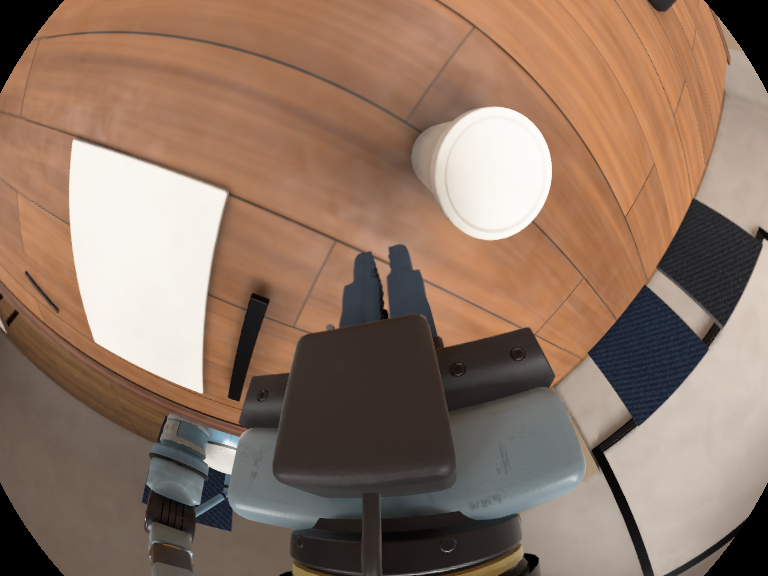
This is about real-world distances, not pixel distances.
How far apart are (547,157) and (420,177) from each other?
0.318 ft

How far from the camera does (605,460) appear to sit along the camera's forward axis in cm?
137.1

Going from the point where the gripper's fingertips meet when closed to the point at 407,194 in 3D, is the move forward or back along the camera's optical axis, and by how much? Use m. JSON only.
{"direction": "forward", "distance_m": 0.060}

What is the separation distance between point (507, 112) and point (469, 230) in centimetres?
7.3

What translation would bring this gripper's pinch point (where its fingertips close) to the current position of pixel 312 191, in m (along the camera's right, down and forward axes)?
(-0.062, -0.070, 0.047)

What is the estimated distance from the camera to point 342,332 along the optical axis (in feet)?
0.186

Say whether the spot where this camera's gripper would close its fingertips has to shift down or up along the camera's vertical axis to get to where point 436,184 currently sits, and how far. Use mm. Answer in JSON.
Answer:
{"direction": "up", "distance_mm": 41}

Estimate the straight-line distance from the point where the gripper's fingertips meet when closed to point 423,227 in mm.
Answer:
99

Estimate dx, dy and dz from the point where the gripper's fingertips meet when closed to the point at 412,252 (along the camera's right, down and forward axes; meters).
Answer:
(0.027, -0.022, 0.094)

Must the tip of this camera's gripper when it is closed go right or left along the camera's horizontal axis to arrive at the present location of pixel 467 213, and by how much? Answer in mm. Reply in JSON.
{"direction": "right", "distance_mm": 47}

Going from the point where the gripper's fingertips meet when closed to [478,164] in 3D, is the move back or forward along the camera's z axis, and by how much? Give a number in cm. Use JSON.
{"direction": "back", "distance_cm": 3.5}

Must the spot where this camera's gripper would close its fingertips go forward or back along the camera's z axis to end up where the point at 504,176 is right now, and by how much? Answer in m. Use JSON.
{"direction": "back", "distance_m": 0.030}

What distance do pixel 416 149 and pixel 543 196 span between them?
100mm

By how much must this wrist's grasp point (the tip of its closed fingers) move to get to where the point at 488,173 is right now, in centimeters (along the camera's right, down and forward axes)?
(5.7, -5.1, -3.2)

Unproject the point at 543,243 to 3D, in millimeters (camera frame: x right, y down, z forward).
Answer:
(191, -53, 267)

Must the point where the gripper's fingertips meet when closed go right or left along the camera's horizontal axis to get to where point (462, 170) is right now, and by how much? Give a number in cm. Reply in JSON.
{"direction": "right", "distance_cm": 4.1}

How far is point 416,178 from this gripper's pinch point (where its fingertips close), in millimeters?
102

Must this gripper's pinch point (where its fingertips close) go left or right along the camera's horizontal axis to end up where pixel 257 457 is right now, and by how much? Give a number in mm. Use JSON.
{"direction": "left", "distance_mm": 36}

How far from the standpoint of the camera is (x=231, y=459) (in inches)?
23.00

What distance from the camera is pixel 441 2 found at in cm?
11.7
